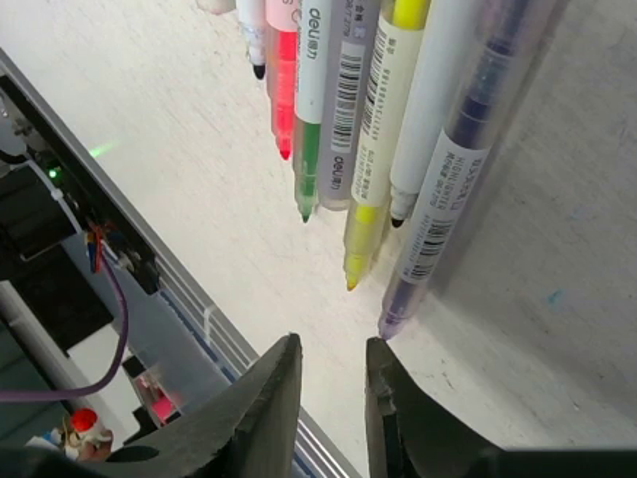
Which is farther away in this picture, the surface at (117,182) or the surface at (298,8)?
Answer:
the surface at (117,182)
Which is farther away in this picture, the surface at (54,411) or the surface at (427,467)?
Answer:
the surface at (54,411)
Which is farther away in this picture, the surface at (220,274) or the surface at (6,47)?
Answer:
the surface at (6,47)
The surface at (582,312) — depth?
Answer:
roughly 11.4 cm
